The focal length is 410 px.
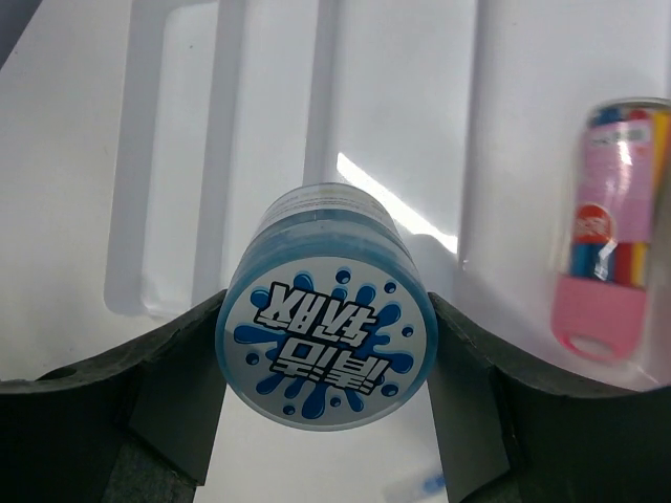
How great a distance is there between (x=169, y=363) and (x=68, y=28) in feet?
1.475

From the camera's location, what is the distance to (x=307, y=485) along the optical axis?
0.292 metres

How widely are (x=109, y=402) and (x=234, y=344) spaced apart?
0.048 m

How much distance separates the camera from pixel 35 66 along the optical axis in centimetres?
40.6

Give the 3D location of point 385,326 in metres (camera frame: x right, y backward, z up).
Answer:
(0.011, -0.113, -0.021)

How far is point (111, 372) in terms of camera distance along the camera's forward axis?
0.248 ft

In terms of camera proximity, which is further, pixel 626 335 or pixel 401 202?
pixel 401 202

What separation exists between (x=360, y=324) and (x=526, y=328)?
178mm

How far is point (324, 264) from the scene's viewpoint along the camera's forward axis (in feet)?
0.349

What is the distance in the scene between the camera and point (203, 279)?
1.073 ft

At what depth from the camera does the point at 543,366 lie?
82mm

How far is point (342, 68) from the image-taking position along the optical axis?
0.297 meters

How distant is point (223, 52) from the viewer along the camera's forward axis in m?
0.332

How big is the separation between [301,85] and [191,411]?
0.263 m

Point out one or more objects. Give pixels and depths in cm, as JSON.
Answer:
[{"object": "pink tube", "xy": [613, 242], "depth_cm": 20.7}, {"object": "blue tub", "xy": [326, 304], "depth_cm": 11.0}]

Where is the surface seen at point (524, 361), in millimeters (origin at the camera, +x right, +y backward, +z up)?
(37, -85, -23)

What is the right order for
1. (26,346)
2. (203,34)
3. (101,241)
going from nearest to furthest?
1. (203,34)
2. (101,241)
3. (26,346)

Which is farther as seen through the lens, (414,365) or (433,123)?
(433,123)
